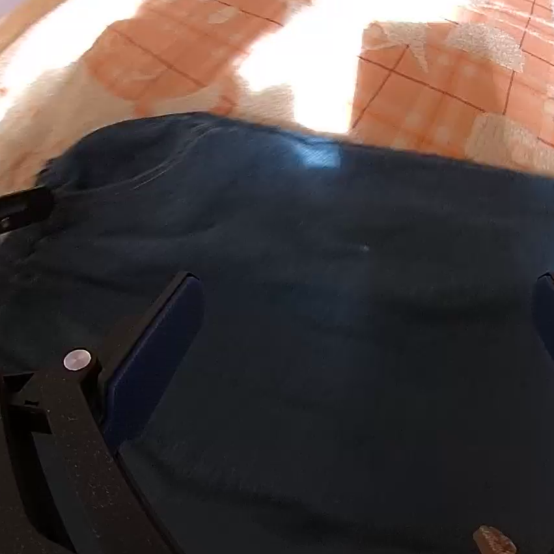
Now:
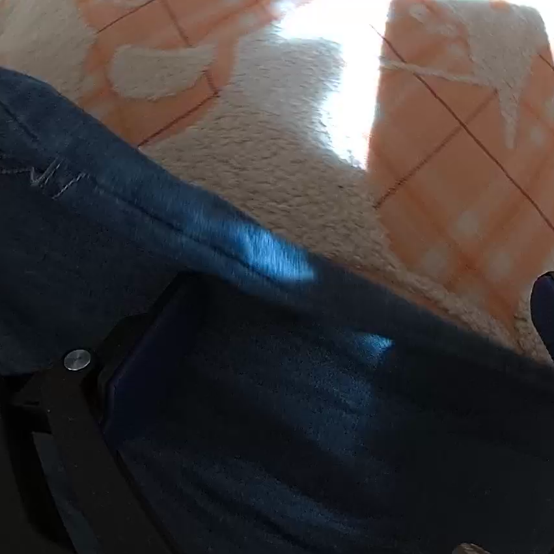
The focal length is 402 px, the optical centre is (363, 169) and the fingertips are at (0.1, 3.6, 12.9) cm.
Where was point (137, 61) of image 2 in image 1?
[173, 106]
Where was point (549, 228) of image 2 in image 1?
[469, 106]
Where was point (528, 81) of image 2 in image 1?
[427, 32]
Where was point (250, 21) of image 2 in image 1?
[237, 61]
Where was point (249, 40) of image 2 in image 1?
[242, 71]
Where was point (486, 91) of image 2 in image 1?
[401, 47]
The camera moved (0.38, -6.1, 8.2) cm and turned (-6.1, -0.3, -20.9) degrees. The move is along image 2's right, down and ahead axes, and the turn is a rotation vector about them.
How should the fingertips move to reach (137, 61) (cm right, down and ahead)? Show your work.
Same point in image 1: (173, 106)
Lens distortion: too large to triangulate
Depth by eye ≈ 15.5 cm
Right of the camera ≈ -10.1 cm
Down from the camera ≈ -4.8 cm
Offset = (right, down, depth) - fingertips = (-10.1, -4.8, 15.5) - (0.1, 3.6, 12.9) = (-10.2, -8.4, 2.6) cm
Between the fingers? no
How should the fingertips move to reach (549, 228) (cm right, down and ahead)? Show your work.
Same point in image 1: (469, 106)
Lens distortion: large, but it mostly cancels out here
Without the rotation = (469, 106) rotated by (6.1, 0.3, 20.9) degrees = (497, 106)
Parallax in y = 106 - 228 = -122 px
Pixels from centre = 106 - 169 = -63 px
Depth = (focal length × move down - pixels from centre × move ahead) / parallax = (402 × (-6.1) - (-63) × 8.2) / (-122) = (-2452.2 - (-516.6)) / (-122) = -1935.6 / (-122) = 15.9 cm
Right of the camera ≈ 8.1 cm
Down from the camera ≈ 2.5 cm
Offset = (right, down, depth) - fingertips = (8.1, 2.5, 15.9) - (0.1, 3.6, 12.9) = (8.0, -1.1, 3.0) cm
Between the fingers? no
